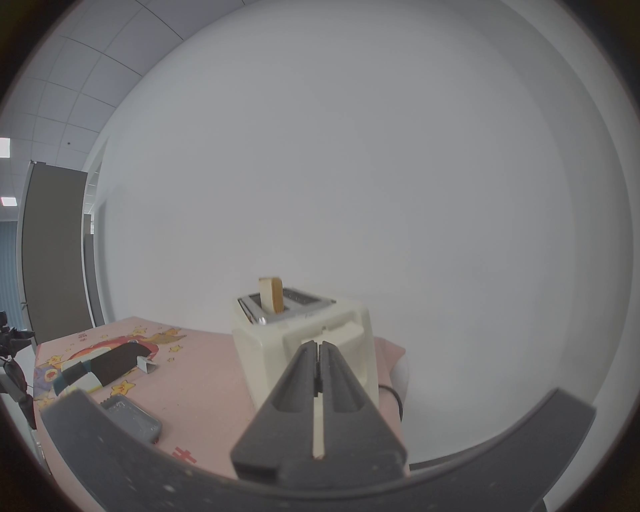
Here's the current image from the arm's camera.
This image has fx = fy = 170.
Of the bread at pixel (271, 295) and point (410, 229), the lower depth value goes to the bread at pixel (271, 295).
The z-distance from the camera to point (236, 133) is 43.9cm.
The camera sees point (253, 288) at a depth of 44.6cm.
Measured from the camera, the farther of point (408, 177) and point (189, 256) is point (189, 256).
